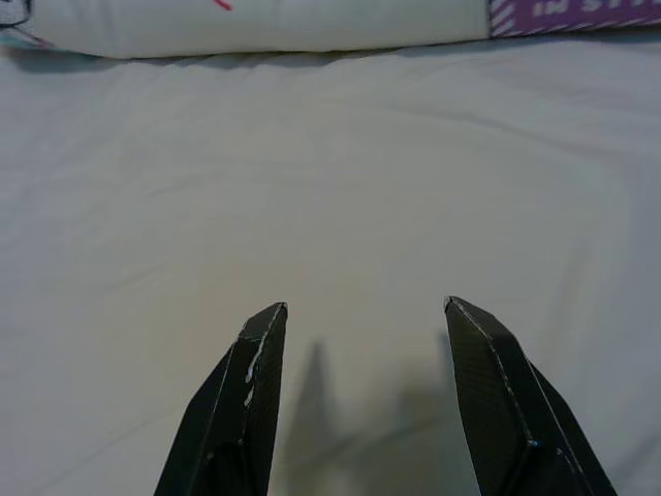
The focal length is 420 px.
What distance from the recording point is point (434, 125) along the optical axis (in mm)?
216

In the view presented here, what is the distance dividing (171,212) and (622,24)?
0.816 ft

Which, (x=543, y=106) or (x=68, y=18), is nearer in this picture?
(x=543, y=106)

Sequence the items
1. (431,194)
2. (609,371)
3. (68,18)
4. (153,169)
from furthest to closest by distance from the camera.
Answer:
(68,18) > (153,169) > (431,194) > (609,371)

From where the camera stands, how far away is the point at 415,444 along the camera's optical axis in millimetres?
129

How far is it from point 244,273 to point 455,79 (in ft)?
0.512

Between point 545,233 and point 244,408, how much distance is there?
0.138 meters

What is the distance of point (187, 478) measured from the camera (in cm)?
6.3

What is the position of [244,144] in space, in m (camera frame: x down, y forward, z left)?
(-0.059, 0.241, 0.052)

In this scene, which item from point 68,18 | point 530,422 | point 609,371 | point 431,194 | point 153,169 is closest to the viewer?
point 530,422

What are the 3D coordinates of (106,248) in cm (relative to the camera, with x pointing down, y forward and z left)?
(0.1, 21.2, 11.5)

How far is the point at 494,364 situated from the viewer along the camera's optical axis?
80 millimetres

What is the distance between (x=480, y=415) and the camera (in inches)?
3.28

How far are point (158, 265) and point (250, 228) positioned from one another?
0.151ft

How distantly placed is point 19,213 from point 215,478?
0.821 ft

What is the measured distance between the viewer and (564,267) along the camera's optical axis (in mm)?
155

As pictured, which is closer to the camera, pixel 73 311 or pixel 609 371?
pixel 609 371

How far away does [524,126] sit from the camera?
20.0cm

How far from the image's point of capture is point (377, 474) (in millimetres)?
128

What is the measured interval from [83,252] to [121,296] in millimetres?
43

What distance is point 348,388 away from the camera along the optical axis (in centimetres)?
14.4

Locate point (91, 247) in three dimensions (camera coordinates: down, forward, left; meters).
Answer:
(0.000, 0.214, 0.124)
